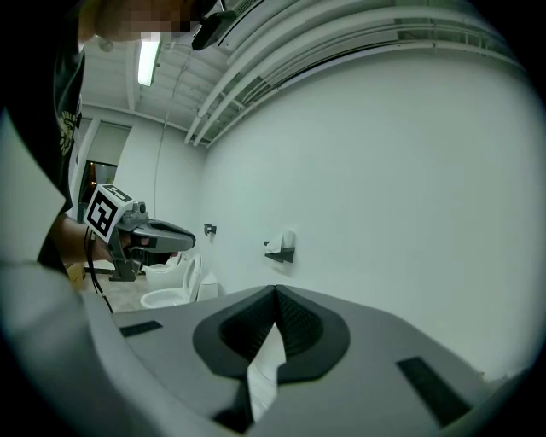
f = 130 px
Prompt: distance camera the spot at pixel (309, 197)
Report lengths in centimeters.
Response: 71.3 cm

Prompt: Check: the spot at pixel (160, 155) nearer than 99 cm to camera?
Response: No

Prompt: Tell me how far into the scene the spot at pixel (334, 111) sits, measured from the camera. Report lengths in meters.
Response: 0.622 m

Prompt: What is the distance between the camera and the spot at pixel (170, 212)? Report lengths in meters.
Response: 2.023 m

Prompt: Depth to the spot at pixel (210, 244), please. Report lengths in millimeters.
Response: 1620 mm

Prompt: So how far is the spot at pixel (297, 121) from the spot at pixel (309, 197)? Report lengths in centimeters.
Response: 63.4 cm

